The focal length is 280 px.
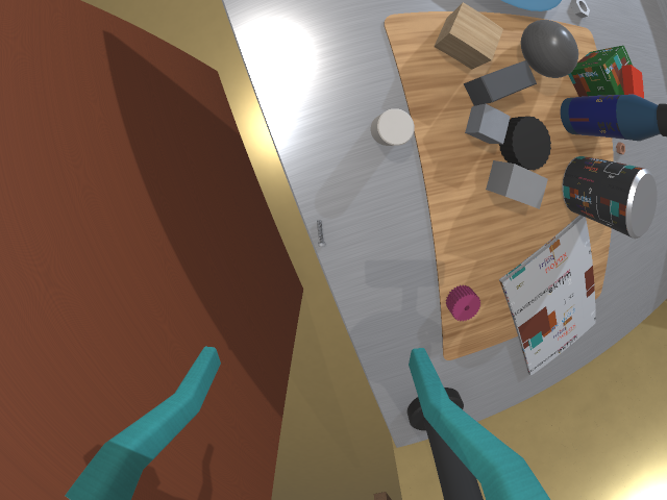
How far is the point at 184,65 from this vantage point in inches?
24.41

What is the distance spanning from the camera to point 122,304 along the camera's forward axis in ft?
0.94

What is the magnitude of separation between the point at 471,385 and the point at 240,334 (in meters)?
0.47

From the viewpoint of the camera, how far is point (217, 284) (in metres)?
0.55

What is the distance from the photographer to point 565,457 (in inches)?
10.86

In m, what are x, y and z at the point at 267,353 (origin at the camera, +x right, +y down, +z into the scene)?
(-0.168, 0.263, 0.666)

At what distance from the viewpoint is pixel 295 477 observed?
1956 millimetres

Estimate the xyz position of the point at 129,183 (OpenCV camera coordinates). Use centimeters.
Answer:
(-32.3, -10.5, 35.6)

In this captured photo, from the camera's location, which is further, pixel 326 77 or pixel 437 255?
pixel 437 255

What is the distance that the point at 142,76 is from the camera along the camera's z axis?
41.3 centimetres

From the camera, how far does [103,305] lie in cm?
25.6

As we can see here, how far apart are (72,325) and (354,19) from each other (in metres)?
0.42

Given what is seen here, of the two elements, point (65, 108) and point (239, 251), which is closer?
point (65, 108)

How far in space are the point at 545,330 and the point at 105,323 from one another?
594 mm

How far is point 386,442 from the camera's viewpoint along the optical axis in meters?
1.72

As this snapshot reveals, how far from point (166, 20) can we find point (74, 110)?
1039mm

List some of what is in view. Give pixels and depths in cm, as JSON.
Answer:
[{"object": "bolt", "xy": [320, 233], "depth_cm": 27.4}, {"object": "cap", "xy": [526, 143], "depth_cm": 21.9}, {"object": "cube", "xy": [488, 124], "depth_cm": 21.1}, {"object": "gear", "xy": [463, 303], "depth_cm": 28.5}, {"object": "cylinder", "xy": [392, 127], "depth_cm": 20.7}, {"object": "block", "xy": [517, 183], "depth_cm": 22.1}]
